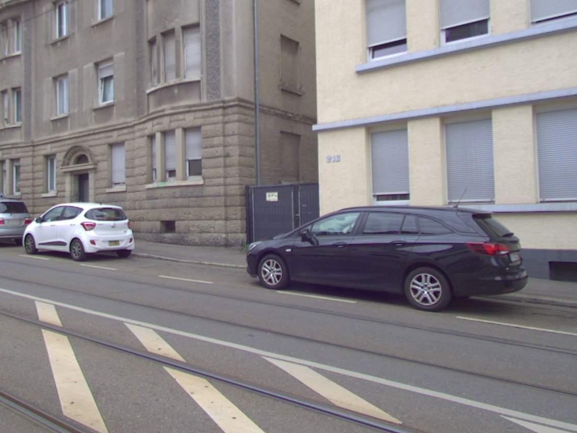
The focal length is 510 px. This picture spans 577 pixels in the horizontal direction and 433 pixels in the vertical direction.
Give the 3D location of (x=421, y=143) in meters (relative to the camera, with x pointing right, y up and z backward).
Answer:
(2.84, 1.56, -11.63)

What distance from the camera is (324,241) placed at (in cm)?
845

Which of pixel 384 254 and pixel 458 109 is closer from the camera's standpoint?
pixel 384 254

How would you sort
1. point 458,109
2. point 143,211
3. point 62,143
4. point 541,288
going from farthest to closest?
point 62,143 → point 143,211 → point 458,109 → point 541,288

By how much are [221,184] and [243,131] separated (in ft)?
5.53

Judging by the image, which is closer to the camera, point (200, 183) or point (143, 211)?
point (200, 183)

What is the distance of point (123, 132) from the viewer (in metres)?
17.7

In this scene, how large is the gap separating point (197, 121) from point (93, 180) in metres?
5.88

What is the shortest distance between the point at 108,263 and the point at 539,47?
10.1 metres

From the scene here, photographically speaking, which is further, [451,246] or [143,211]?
[143,211]

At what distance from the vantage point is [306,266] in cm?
861

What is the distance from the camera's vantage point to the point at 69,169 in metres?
19.6

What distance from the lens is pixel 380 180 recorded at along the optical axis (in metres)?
12.4

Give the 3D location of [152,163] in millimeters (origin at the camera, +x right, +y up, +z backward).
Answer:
(-4599, 1746, -16802)

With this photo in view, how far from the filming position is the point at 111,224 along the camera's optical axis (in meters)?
12.9

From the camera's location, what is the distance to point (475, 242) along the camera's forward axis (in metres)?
7.32

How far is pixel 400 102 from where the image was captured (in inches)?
467

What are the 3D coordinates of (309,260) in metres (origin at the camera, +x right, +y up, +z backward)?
(0.32, -0.69, -8.58)

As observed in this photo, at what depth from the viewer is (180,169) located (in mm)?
15698

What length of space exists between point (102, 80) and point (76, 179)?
13.3ft

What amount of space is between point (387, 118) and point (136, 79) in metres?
9.34

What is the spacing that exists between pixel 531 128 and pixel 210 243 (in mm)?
8746

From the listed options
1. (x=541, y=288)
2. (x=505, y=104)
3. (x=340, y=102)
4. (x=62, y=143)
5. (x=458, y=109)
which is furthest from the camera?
(x=62, y=143)
